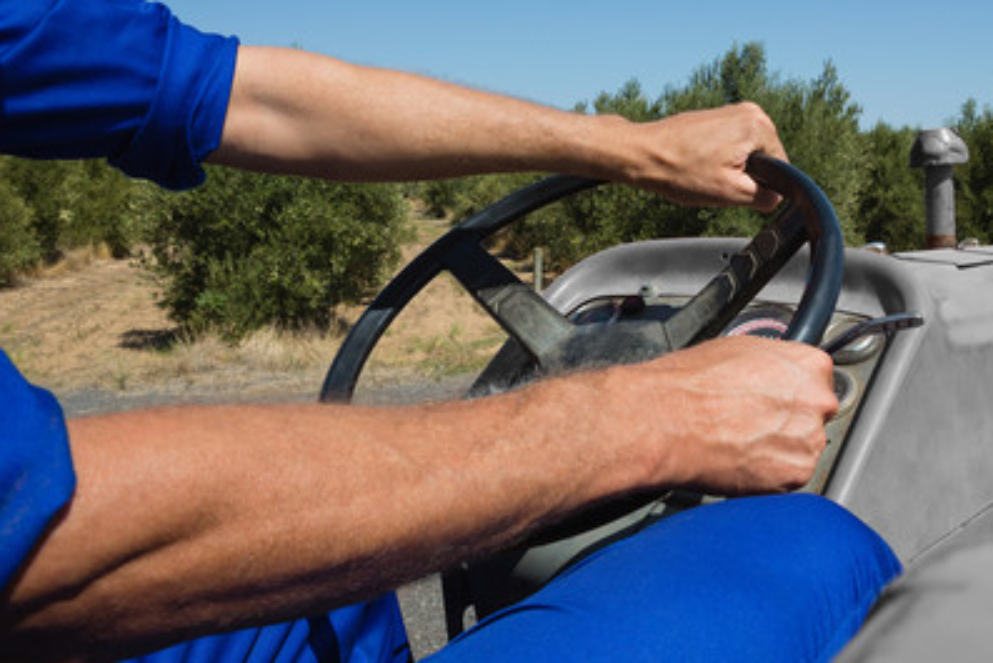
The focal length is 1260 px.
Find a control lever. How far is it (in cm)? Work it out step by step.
Pixel: (874, 328)
Endpoints: (819, 346), (921, 316)
Apparent span = sqrt((921 - 819)^2 + (346 - 316)^2) = 106 px
Real span: about 8.0 cm
Depth = focal length * real span / apparent span = 1260 * 8.0 / 106 = 95.1 cm
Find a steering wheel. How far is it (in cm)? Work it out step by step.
Pixel: (596, 346)
Endpoints: (326, 401), (821, 196)
Apparent span = sqrt((821 - 326)^2 + (401 - 196)^2) = 536 px
Real span: about 42.8 cm
Depth = focal length * real span / apparent span = 1260 * 42.8 / 536 = 100.6 cm
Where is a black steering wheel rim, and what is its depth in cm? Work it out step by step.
Pixel: (521, 298)
Endpoints: (366, 308), (841, 243)
Apparent span = sqrt((841 - 366)^2 + (308 - 243)^2) = 479 px
Real span: about 38.4 cm
Depth = focal length * real span / apparent span = 1260 * 38.4 / 479 = 101.0 cm
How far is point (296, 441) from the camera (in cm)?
62.3
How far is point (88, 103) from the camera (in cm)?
91.6
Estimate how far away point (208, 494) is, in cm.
59.0
